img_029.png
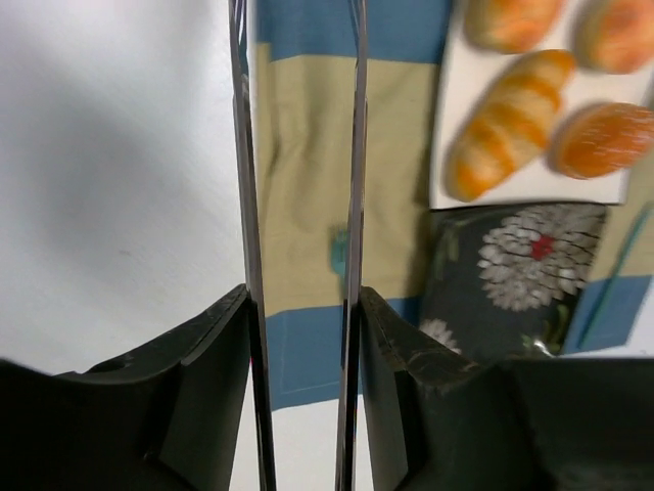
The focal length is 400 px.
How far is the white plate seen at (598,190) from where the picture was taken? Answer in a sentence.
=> The white plate seen at (598,190) sits about 37.0 centimeters away.
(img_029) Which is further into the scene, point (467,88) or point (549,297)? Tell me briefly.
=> Probably point (549,297).
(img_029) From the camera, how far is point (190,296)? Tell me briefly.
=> Approximately 30.9 centimeters.
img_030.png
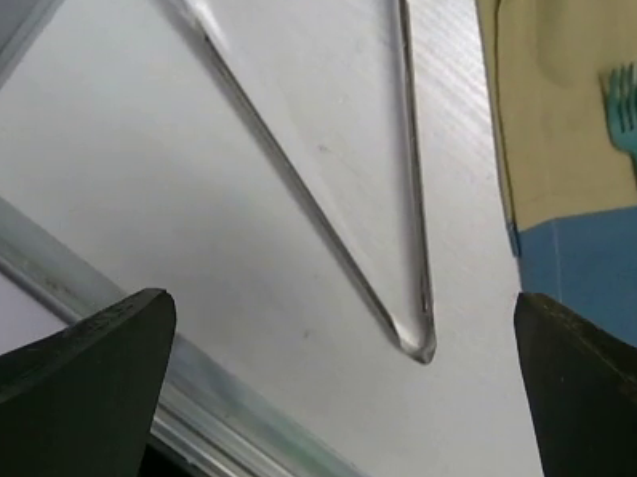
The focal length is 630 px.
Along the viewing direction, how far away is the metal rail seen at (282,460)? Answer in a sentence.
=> It's about 37.6 centimeters away.
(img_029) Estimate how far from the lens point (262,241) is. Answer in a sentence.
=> The depth is 30.7 centimeters.
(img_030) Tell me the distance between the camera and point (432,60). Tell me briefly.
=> Roughly 33.0 centimeters from the viewpoint.
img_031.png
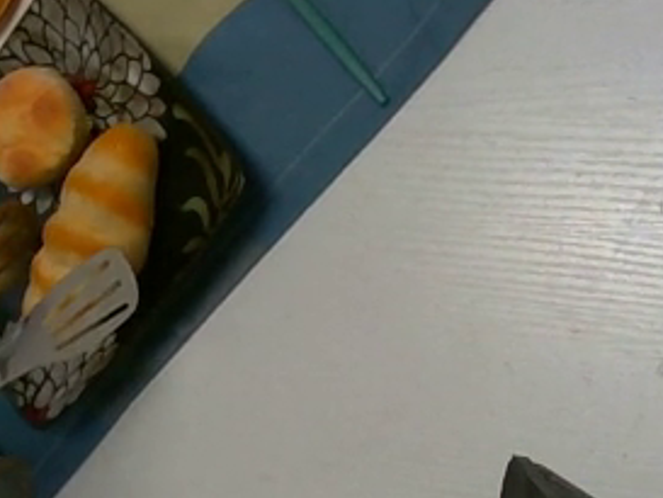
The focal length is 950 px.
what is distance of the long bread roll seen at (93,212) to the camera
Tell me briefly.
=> Approximately 49.0 centimeters.
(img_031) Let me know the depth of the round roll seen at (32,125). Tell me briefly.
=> Looks like 51.7 centimeters.
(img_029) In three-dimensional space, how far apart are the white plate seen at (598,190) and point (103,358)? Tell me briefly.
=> Looks like 45.3 centimeters.
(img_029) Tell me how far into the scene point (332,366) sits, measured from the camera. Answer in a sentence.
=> It's roughly 38.0 centimeters from the lens.
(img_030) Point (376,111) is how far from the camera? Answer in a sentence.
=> The camera is 33.7 centimeters from point (376,111).
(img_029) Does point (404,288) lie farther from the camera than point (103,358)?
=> yes
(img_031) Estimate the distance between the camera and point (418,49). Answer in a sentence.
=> The depth is 46.5 centimeters.
